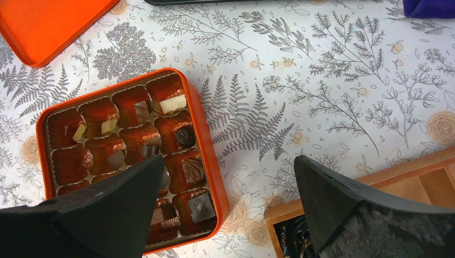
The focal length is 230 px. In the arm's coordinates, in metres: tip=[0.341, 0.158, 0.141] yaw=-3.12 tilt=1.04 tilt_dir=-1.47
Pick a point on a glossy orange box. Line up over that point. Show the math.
Glossy orange box: at (215, 184)
Where the gripper would land: (245, 164)
Offset right in the picture ≈ -0.027 m
Offset up in the picture ≈ -0.019 m
Picture right, in the arm's axes = (cos(yaw), sin(yaw)) = (cos(-3.12), sin(-3.12)) = (-1.000, -0.022)
Picture up, in the arm's axes = (-sin(yaw), cos(yaw)) = (0.022, -1.000)
Move = offset right × picture right + offset up × picture up = -0.027 × (-1.000, -0.022) + (-0.019) × (0.022, -1.000) = (0.027, 0.020) m
New position = tip + move = (0.341, 0.158) + (0.027, 0.020) = (0.368, 0.178) m
Length of the move = √(0.027² + 0.020²) = 0.034 m
Lined up before the move (within 0.02 m)? 0.034 ≥ 0.02, so no
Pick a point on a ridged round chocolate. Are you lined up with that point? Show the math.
Ridged round chocolate: at (185, 135)
Where the gripper would land: (245, 164)
Offset right in the picture ≈ -0.070 m
Offset up in the picture ≈ 0.036 m
Picture right, in the arm's axes = (cos(yaw), sin(yaw)) = (cos(-3.12), sin(-3.12)) = (-1.000, -0.022)
Picture up, in the arm's axes = (-sin(yaw), cos(yaw)) = (0.022, -1.000)
Move = offset right × picture right + offset up × picture up = -0.070 × (-1.000, -0.022) + 0.036 × (0.022, -1.000) = (0.071, -0.034) m
New position = tip + move = (0.341, 0.158) + (0.071, -0.034) = (0.412, 0.124) m
Length of the move = √(0.071² + (-0.034)²) = 0.079 m
Lined up (within 0.02 m)? 0.079 ≥ 0.02, so no
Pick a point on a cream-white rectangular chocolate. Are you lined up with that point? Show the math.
Cream-white rectangular chocolate: at (173, 104)
Where the gripper would land: (245, 164)
Offset right in the picture ≈ -0.084 m
Offset up in the picture ≈ 0.073 m
Picture right, in the arm's axes = (cos(yaw), sin(yaw)) = (cos(-3.12), sin(-3.12)) = (-1.000, -0.022)
Picture up, in the arm's axes = (-sin(yaw), cos(yaw)) = (0.022, -1.000)
Move = offset right × picture right + offset up × picture up = -0.084 × (-1.000, -0.022) + 0.073 × (0.022, -1.000) = (0.086, -0.071) m
New position = tip + move = (0.341, 0.158) + (0.086, -0.071) = (0.427, 0.087) m
Length of the move = √(0.086² + (-0.071)²) = 0.112 m
Lined up (within 0.02 m)? 0.112 ≥ 0.02, so no
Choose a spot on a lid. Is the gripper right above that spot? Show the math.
Lid: at (43, 24)
Where the gripper would land: (245, 164)
Offset right in the picture ≈ -0.305 m
Offset up in the picture ≈ 0.214 m
Picture right, in the arm's axes = (cos(yaw), sin(yaw)) = (cos(-3.12), sin(-3.12)) = (-1.000, -0.022)
Picture up, in the arm's axes = (-sin(yaw), cos(yaw)) = (0.022, -1.000)
Move = offset right × picture right + offset up × picture up = -0.305 × (-1.000, -0.022) + 0.214 × (0.022, -1.000) = (0.310, -0.207) m
New position = tip + move = (0.341, 0.158) + (0.310, -0.207) = (0.651, -0.049) m
Length of the move = √(0.310² + (-0.207)²) = 0.373 m
Lined up (within 0.02 m)? 0.373 ≥ 0.02, so no
